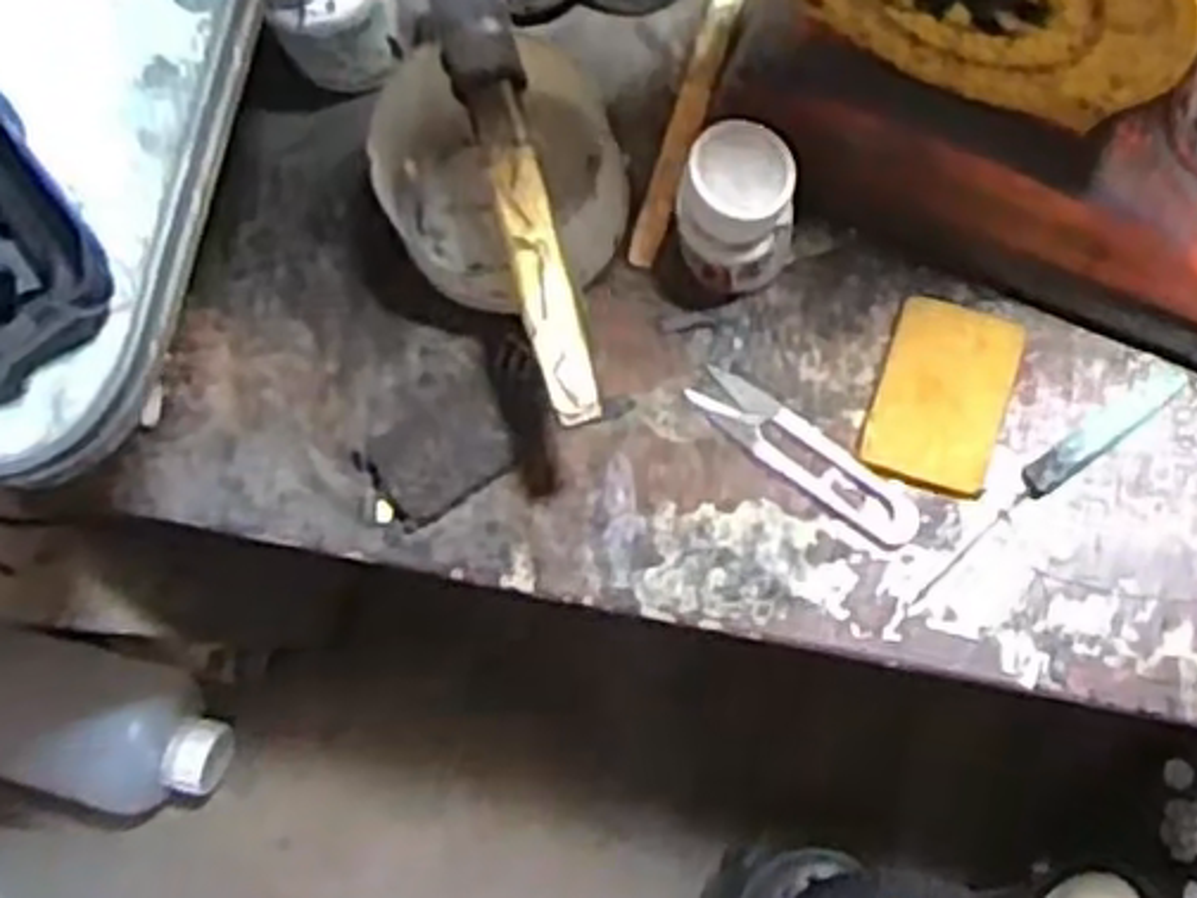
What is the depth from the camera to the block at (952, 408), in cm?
53.0
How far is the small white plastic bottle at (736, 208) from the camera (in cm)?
50.0
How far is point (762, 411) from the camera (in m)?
0.53
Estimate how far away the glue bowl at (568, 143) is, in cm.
51.0
